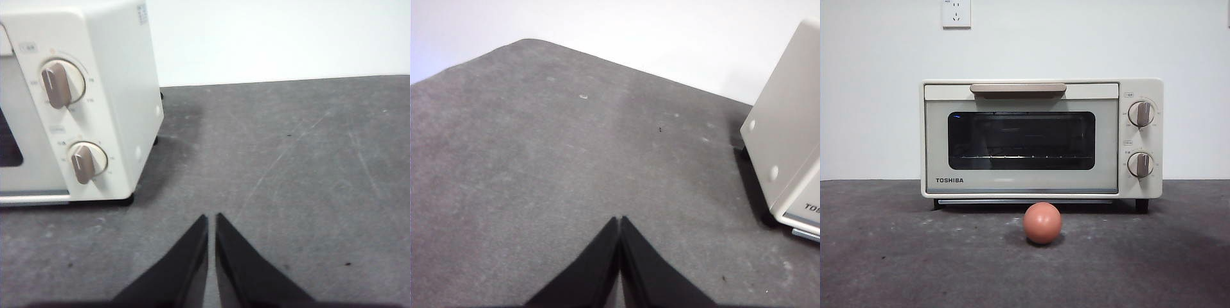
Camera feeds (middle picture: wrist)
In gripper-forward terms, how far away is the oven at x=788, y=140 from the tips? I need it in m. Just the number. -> 0.204
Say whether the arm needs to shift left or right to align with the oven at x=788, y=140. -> right
